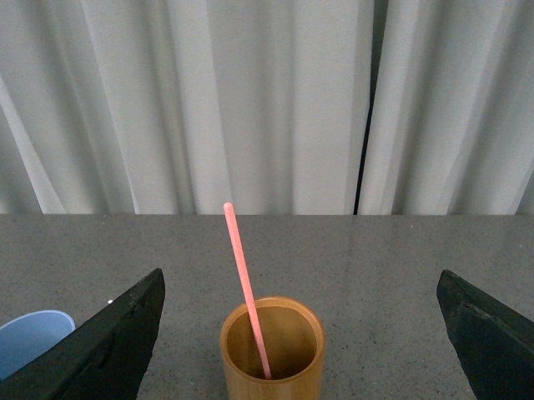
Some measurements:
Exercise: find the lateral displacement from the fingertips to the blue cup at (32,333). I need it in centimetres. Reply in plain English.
Around 22.5 cm left.

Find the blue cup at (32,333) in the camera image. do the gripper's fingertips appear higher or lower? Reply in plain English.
The gripper's fingertips are higher in the camera image.

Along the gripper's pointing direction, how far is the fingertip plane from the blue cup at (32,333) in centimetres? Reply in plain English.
Something like 12.6 cm.

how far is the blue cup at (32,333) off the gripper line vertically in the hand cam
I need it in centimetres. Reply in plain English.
Should be 18.6 cm down.

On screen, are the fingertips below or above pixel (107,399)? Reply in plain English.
The fingertips appear above pixel (107,399) in the frame.

